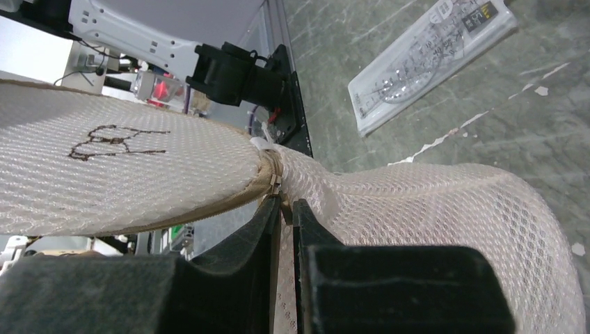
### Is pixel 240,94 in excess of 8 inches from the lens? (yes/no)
yes

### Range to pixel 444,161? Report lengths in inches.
Pixel 444,161 sits 10.7 inches from the camera.

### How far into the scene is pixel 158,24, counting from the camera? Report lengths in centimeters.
The range from the camera to pixel 158,24 is 68.3 centimeters.

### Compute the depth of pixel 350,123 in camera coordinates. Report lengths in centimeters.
From the viewpoint of this photo, pixel 350,123 is 38.2 centimeters away.

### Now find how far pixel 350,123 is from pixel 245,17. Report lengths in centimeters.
Pixel 245,17 and pixel 350,123 sit about 49.2 centimeters from each other.

